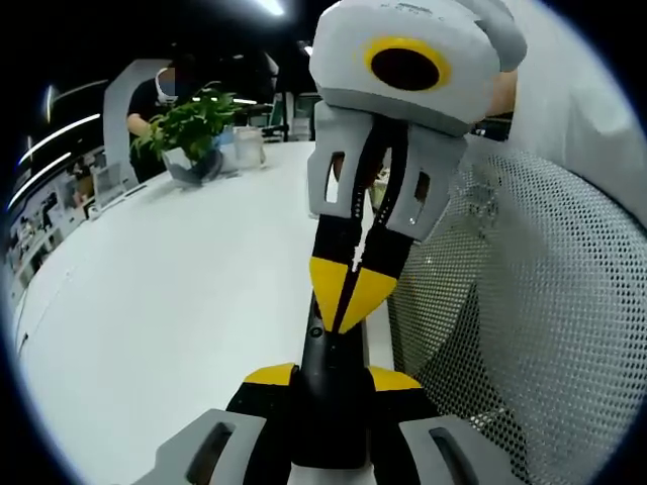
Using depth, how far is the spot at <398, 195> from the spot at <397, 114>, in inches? ~1.6 inches
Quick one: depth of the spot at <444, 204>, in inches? ~3.8 inches
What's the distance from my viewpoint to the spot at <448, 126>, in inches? ~3.0 inches
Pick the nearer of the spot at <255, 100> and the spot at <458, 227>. The spot at <458, 227>
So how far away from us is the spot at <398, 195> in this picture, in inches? ~3.8 inches
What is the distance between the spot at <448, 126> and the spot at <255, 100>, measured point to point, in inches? ~243.7 inches
